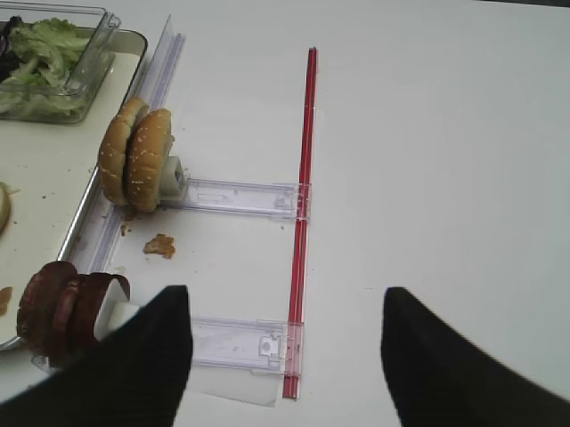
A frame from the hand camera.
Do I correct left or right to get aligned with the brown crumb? The brown crumb? left.
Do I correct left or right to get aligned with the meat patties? The meat patties? left.
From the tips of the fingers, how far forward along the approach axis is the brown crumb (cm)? 22.8 cm along the approach axis.
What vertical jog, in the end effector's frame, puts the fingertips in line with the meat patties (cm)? Shift 9.7 cm down to line up.
